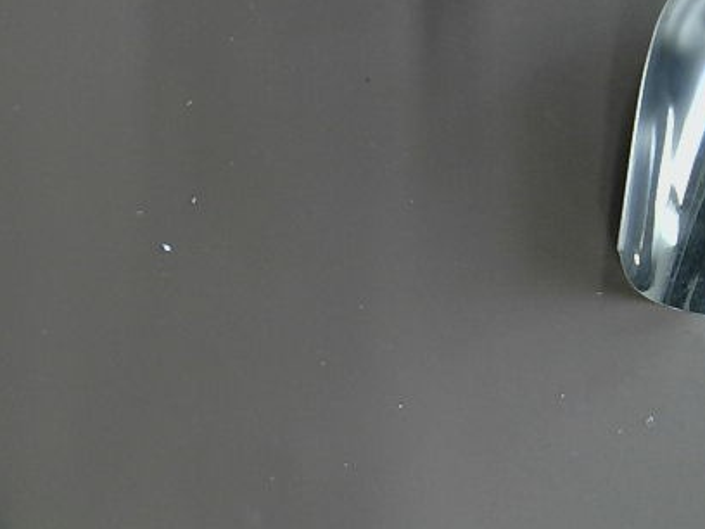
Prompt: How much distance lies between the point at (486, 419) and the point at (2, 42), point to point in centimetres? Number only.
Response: 26.5

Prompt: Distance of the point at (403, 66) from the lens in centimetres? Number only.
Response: 33.8

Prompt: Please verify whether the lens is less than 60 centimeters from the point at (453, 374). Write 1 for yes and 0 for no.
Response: 1

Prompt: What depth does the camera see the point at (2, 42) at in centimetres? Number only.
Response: 34.9

